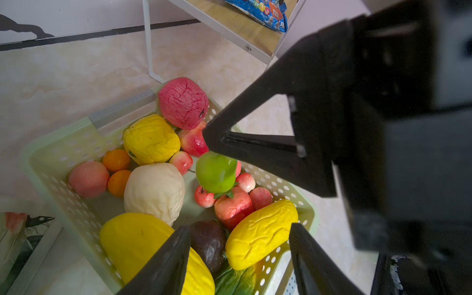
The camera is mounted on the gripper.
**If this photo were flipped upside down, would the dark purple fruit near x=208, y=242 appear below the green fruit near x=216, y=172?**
no

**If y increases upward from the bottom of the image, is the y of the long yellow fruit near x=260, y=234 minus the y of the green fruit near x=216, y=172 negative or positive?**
negative

